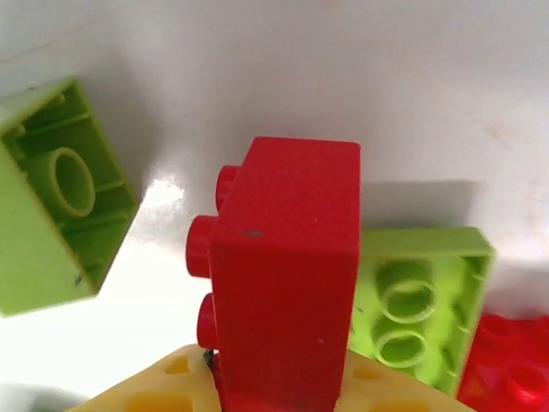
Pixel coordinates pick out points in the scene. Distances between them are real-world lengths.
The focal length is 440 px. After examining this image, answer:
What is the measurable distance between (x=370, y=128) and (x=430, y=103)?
0.01 metres

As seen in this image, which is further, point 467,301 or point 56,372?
point 56,372

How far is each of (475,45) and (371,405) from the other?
6.8 centimetres

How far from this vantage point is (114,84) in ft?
0.28

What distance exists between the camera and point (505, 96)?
89mm

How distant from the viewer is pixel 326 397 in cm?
7.0

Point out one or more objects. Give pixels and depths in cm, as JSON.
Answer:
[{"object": "glossy red studded brick", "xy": [284, 263], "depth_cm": 5.5}]

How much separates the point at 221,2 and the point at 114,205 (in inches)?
1.77

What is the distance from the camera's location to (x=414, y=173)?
3.85 inches

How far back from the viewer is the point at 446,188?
3.92 inches

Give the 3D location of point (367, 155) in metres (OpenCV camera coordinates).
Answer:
(0.020, -0.011, 0.095)

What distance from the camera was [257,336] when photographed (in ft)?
0.21

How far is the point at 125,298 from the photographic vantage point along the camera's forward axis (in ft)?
0.38

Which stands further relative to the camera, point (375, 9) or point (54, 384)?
point (54, 384)

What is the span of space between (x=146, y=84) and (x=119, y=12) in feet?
0.04

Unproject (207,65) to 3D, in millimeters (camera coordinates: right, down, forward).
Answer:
(-13, -27, 85)

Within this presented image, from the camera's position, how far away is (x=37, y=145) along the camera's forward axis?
0.08 meters
